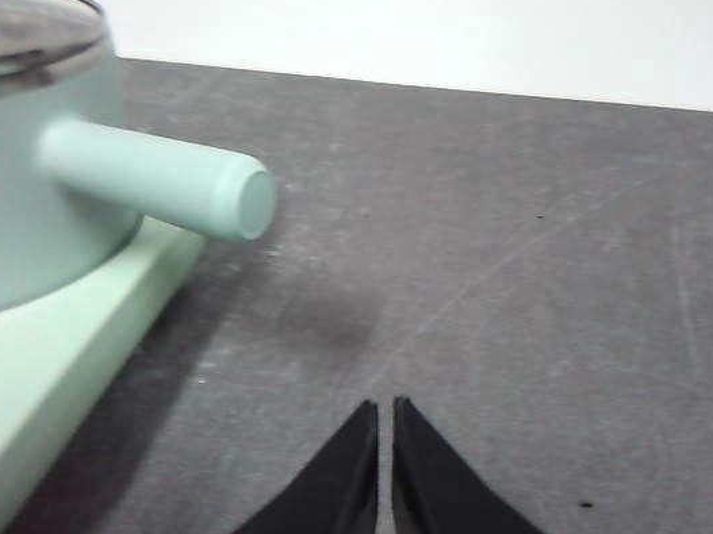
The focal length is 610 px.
The estimated depth of the point at 348,288 from the camera is 36.1 cm.
Looking through the camera, the point at 168,380 is about 29.3 cm away.
For the point at 662,168 versus the point at 606,491, the deeper object is the point at 662,168.
Along the camera's viewing axis, the point at 279,10 is 68.5 cm out.
The extra depth of the point at 667,273 over the point at 602,479 is 13.3 cm.
The point at 667,273 lies at a distance from the point at 279,10 of about 50.4 cm.
